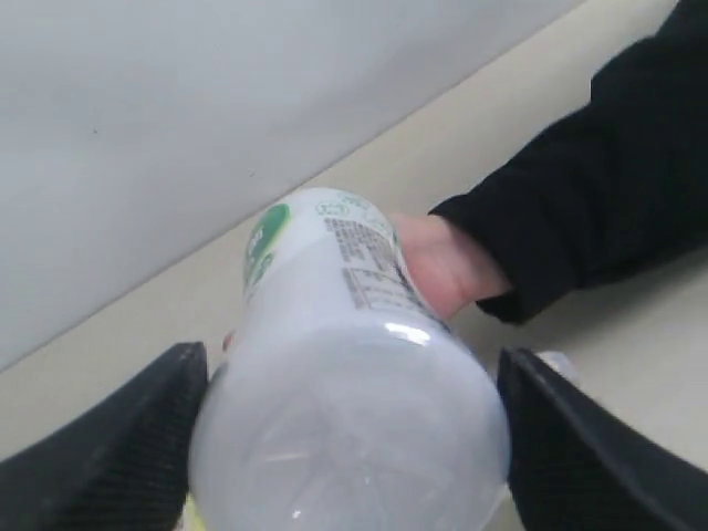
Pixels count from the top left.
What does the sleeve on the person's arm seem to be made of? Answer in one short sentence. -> The sleeve seems to be made of fabric.
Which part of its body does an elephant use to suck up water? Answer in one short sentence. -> An elephant uses its trunk to suck up water.
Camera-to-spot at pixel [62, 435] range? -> 7.9 centimetres
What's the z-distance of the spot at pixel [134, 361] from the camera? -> 51.4 centimetres
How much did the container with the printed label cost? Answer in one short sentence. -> I can't tell from the photo what it cost.
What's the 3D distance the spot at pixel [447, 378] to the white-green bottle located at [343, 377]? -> 1.8 centimetres
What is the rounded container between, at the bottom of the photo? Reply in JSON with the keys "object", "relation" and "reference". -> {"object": "rounded container", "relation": "between", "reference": "the two dark gripper fingers"}
